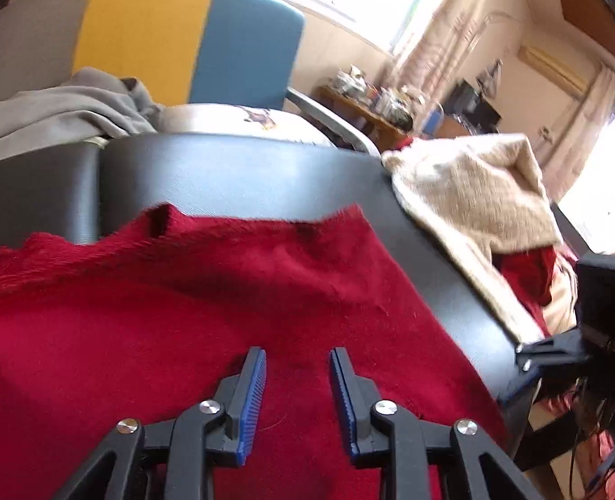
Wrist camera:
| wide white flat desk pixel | wide white flat desk not visible |
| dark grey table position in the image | <231, 174> |
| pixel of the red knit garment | <195, 309> |
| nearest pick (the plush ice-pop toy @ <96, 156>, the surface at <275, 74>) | not visible |
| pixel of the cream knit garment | <473, 210> |
